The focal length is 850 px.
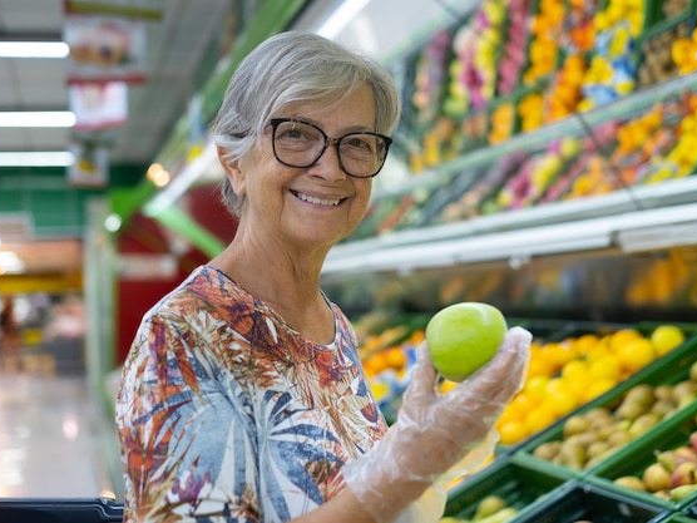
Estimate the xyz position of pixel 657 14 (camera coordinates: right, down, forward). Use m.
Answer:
(1.18, -0.94, 3.25)

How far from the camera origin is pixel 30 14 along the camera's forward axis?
9.29 m

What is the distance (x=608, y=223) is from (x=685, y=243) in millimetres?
437

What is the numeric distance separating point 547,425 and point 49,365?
1849 centimetres

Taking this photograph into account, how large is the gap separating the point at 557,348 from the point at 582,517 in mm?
1187

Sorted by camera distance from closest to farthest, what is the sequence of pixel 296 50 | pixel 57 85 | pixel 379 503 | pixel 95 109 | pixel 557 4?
pixel 379 503 < pixel 296 50 < pixel 557 4 < pixel 95 109 < pixel 57 85

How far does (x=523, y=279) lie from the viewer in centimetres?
374

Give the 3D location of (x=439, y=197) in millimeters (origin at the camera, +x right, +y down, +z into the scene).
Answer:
(443, -312, 4162)

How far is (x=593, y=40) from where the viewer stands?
359cm

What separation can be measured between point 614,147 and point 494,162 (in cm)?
84

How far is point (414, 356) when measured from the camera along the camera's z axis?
393 centimetres

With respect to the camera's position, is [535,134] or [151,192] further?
[151,192]

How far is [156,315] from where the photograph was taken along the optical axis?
1.18 meters

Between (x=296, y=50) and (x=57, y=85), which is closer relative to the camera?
(x=296, y=50)

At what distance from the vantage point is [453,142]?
13.3 feet

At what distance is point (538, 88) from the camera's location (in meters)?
3.86

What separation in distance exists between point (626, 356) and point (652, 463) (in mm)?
638

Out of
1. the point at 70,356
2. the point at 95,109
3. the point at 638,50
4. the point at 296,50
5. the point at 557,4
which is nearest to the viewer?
the point at 296,50

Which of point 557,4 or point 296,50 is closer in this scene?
point 296,50

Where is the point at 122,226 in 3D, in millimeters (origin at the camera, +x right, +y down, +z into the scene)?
(-3082, -478, 11643)

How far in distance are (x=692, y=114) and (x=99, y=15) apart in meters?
4.86

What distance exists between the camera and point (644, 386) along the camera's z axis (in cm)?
285

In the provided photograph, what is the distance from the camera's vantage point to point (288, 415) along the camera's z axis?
1223 millimetres
